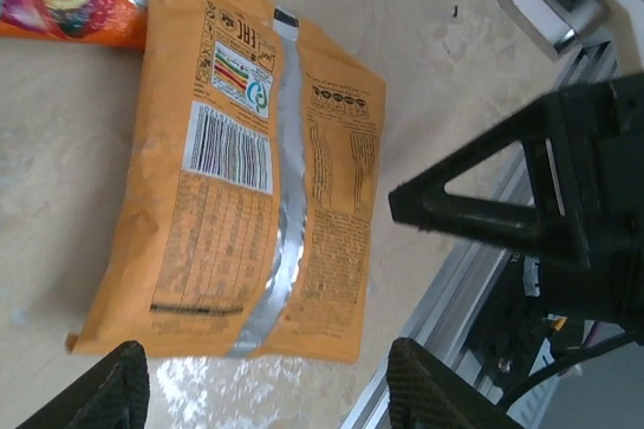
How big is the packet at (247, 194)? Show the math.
Physical span ≈ 18.0 cm
Opposite edges: (211, 355), (289, 14)
Apparent span = √((289 − 211)² + (355 − 14)²) = 350 px
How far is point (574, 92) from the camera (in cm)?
16.1
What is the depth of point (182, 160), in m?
0.181
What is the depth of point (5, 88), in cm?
18.8
